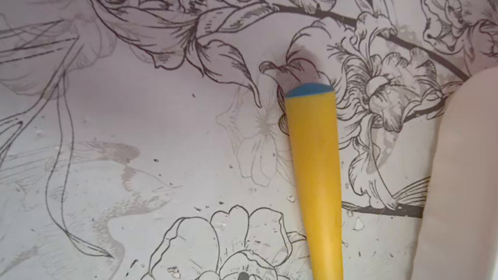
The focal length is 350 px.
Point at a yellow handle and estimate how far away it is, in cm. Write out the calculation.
Position in the image: (312, 114)
Edges: (297, 188), (340, 184)
Size in pixels = sqrt((340 - 297)**2 + (188 - 184)**2) = 43 px
Actual size ~ 2.2 cm
Distance = focal length * actual size / size in pixels = 350 * 2.2 / 43 = 17.9 cm
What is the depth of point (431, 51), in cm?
20.8
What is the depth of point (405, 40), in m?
0.20
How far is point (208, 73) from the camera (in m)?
0.17
